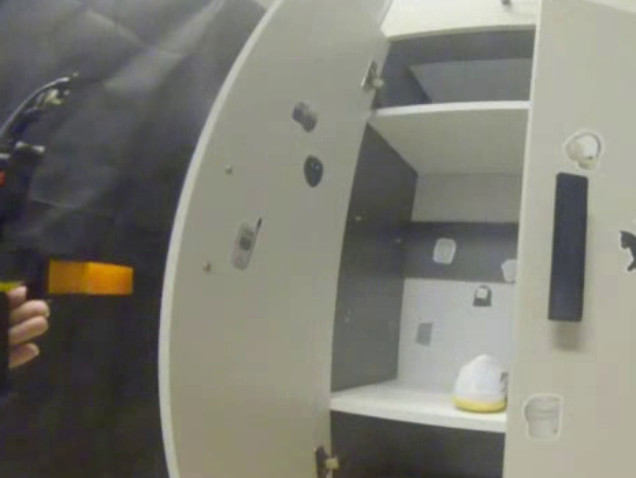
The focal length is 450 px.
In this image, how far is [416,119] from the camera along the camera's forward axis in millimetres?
638

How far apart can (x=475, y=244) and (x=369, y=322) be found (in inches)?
9.98

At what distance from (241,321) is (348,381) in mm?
283

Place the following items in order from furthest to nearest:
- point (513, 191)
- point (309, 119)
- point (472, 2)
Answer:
point (513, 191), point (472, 2), point (309, 119)

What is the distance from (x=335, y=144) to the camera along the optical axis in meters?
0.551

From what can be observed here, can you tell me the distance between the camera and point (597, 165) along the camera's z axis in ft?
1.152

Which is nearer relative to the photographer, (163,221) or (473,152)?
(163,221)

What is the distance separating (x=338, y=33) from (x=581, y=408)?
565mm

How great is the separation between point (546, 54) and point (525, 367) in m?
0.376

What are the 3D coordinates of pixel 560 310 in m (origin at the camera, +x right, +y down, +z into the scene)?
(0.196, 0.065, 0.314)

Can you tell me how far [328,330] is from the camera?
533mm

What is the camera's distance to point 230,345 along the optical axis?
1.272ft

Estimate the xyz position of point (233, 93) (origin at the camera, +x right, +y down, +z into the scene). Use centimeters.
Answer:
(-9.2, -14.8, 38.5)

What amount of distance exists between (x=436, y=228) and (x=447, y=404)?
1.313ft

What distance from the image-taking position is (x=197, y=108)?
0.611 m

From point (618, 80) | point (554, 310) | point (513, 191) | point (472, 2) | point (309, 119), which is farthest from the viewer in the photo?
point (513, 191)

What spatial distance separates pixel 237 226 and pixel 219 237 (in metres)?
0.026

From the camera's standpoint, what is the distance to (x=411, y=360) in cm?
76.5

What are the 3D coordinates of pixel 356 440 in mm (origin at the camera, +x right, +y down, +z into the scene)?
(34, 316, 569)

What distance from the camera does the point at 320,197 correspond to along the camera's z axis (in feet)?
1.739

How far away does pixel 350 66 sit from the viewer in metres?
0.565

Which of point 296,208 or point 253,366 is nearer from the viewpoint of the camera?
point 253,366
